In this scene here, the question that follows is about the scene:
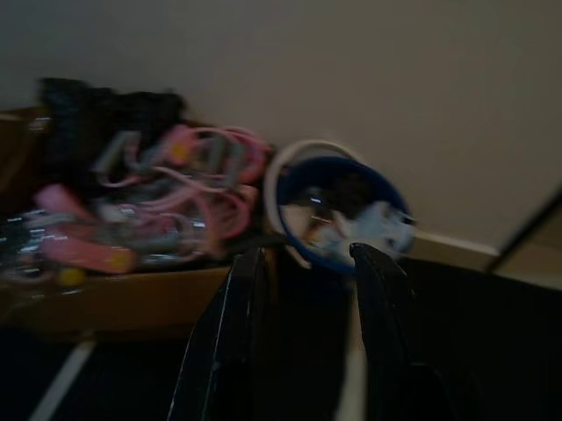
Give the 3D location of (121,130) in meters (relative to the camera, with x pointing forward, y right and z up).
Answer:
(0.714, -0.317, 0.152)

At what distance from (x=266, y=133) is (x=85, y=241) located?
0.443 metres

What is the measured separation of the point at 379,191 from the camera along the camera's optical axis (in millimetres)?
776

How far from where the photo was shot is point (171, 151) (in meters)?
0.637

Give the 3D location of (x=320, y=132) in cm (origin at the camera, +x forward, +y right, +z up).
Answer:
(78.9, 8.8, 16.2)

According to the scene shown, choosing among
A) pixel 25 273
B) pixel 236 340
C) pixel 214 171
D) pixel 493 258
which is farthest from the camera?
pixel 493 258

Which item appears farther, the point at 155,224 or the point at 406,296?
the point at 155,224

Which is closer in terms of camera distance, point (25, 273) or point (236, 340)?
point (236, 340)

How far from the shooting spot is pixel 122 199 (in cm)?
66.7

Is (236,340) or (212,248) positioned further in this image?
(212,248)

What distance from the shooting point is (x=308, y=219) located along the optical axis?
76.7cm

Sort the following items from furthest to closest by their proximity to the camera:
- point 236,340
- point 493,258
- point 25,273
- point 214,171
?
point 493,258, point 214,171, point 25,273, point 236,340

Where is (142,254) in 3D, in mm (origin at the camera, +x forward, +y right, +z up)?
(597, -229, -80)

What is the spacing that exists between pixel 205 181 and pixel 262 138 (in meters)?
0.227

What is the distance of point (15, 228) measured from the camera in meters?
0.576

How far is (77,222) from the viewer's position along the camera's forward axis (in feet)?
1.889

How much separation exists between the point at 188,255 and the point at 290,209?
0.812ft

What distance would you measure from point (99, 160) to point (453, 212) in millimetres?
790

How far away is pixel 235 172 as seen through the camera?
674 mm

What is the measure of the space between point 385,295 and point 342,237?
0.650m

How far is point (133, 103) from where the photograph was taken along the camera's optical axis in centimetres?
75.8

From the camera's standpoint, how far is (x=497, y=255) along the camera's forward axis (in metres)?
0.926

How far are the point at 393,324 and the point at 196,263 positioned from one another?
567 millimetres
